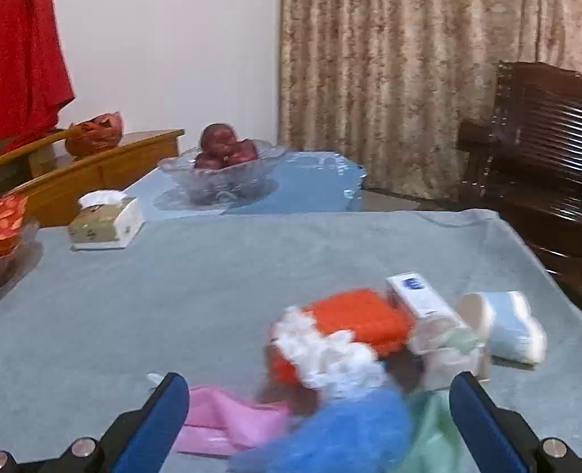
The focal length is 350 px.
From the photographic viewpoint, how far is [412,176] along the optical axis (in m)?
2.19

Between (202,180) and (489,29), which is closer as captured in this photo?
(202,180)

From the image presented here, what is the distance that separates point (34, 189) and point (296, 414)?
118.8 cm

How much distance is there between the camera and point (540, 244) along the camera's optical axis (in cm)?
108.3

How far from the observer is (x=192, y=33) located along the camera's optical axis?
5.747 feet

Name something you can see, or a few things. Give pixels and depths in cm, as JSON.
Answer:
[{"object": "pale green glove", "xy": [416, 471], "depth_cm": 14.4}]

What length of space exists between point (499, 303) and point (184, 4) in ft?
7.01

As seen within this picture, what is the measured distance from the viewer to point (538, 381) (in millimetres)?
225

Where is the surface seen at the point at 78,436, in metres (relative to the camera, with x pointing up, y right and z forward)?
(-0.152, -0.179, 0.207)

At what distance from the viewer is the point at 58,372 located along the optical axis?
0.27 m

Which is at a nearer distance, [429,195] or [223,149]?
[223,149]

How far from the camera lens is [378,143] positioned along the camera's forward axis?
2240 millimetres

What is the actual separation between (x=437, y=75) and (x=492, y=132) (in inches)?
38.08

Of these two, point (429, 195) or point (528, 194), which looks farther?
point (429, 195)

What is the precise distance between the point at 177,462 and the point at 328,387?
12.3 cm

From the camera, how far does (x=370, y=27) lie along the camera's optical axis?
1.96 metres

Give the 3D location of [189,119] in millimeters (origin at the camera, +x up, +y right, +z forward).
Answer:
(700, -605, 1917)

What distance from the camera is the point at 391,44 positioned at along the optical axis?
194.1 cm
